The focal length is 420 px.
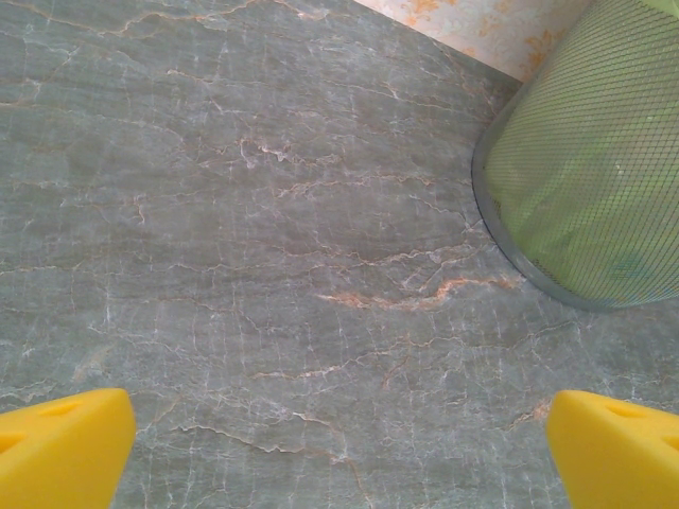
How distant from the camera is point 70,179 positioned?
0.886ft

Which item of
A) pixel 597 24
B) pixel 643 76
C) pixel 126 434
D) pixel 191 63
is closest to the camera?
pixel 126 434

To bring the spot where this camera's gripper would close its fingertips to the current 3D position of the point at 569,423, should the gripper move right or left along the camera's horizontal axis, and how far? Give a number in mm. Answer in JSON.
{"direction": "right", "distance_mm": 48}

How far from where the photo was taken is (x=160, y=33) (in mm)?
336

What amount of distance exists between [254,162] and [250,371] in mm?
153

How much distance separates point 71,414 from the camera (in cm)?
7.6

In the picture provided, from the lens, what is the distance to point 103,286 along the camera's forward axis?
0.825 feet

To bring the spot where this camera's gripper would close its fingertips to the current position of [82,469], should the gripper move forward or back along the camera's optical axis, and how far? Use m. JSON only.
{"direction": "back", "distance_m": 0.017}

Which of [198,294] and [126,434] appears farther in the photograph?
[198,294]

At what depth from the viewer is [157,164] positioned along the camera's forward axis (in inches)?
11.48

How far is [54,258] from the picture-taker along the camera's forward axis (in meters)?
0.249

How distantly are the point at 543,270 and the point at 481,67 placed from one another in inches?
9.37

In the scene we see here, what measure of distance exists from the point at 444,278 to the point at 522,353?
3.28 inches

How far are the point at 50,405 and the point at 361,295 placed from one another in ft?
0.757

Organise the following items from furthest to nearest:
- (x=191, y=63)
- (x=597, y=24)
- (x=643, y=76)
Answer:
1. (x=191, y=63)
2. (x=597, y=24)
3. (x=643, y=76)

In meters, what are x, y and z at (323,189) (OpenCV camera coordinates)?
(-0.009, -0.051, 0.324)

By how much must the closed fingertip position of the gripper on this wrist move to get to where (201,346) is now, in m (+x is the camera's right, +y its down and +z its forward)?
(-0.083, 0.021, 0.161)

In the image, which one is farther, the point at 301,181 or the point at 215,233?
the point at 301,181

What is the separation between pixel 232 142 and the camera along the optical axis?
1.039 ft

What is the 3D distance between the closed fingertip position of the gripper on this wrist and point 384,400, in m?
0.195

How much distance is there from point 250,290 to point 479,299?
6.96 inches

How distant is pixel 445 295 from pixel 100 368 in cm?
23.6

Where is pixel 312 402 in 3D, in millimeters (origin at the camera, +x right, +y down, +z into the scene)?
(-14, 92, 262)

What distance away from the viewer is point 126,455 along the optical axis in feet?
0.306

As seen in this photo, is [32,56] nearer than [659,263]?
No

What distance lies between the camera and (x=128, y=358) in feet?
0.790

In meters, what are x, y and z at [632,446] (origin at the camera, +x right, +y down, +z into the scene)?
(0.050, 0.032, 0.070)
